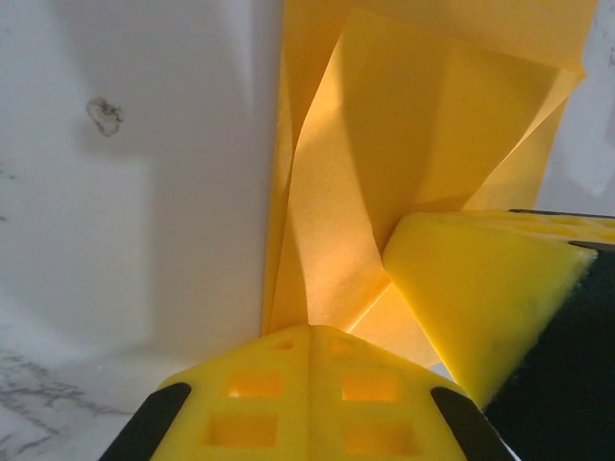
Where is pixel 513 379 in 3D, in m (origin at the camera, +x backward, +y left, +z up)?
(-0.065, -0.036, -0.026)

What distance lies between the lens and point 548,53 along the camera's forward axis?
99mm

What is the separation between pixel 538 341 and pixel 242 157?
6.0 cm

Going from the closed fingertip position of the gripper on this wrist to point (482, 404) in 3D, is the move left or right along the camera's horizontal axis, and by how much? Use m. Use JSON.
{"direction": "right", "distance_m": 0.031}

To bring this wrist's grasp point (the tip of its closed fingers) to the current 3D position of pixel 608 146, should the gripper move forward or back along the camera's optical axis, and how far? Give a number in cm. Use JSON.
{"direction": "forward", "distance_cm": 4.3}

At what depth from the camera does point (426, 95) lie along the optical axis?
8.1 centimetres

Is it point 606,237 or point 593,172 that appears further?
point 593,172

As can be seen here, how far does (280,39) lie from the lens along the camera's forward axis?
0.063 m

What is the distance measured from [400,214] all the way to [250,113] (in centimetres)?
4.5

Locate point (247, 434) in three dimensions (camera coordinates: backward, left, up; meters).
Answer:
(-0.060, 0.009, -0.033)

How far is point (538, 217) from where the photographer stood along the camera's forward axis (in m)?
0.093

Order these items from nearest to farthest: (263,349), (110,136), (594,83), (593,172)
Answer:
(110,136) → (263,349) → (594,83) → (593,172)

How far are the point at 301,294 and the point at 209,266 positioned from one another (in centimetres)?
2.3

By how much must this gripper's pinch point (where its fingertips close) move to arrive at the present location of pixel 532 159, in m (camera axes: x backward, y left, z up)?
(-0.018, -0.068, 0.051)

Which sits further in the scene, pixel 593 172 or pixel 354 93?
pixel 593 172

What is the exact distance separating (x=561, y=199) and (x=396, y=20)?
0.102 metres

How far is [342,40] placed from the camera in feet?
0.220

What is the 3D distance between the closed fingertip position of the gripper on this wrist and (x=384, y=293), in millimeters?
24

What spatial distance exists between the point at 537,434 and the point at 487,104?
0.072 metres

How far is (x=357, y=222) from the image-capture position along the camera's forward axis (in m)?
0.086

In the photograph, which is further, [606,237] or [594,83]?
[594,83]

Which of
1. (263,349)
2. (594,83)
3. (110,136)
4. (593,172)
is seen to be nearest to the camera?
(110,136)

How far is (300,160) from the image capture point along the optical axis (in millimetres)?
72

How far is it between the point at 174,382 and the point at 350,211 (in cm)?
4.8

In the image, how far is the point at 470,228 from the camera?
2.95 inches

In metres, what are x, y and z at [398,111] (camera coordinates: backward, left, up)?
(-0.079, -0.019, 0.025)

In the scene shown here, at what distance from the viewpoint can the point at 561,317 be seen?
6.1 cm
